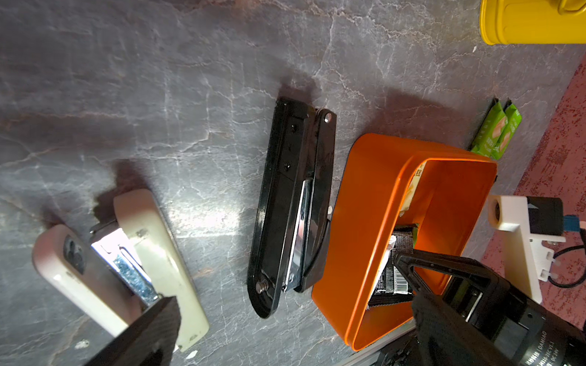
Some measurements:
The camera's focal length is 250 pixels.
Question: how far apart the beige stapler at (138,253) and the black stapler at (295,208)
[1] 0.091 m [2] 0.057 m
Answer: 1

Question: Camera-to-beige stapler at (138,253) range?
[1] 0.863 m [2] 0.451 m [3] 0.236 m [4] 0.123 m
Answer: 4

Question: How far off is pixel (499,197) from pixel (216,90)?
[1] 0.098 m [2] 0.448 m [3] 0.270 m [4] 0.163 m
Answer: 3

Question: Given pixel (83,209) and the black stapler at (295,208), return the one closer to the camera.
[1] the black stapler at (295,208) [2] pixel (83,209)
Answer: 2

Question: What is the depth value of pixel (191,306)?
[1] 0.154 m [2] 0.707 m [3] 0.330 m [4] 0.072 m
Answer: 1

Question: How far into the scene is pixel (216,90), counting from the camera?
[1] 0.204 m [2] 0.140 m [3] 0.298 m
Answer: 2

Question: Judge whether pixel (499,197) lies more than 0.35 m away from the camera.
[1] No [2] Yes
Answer: 1

Question: Compute the depth of pixel (40,9) in camera coordinates.
[1] 0.056 m [2] 0.094 m
Answer: 2

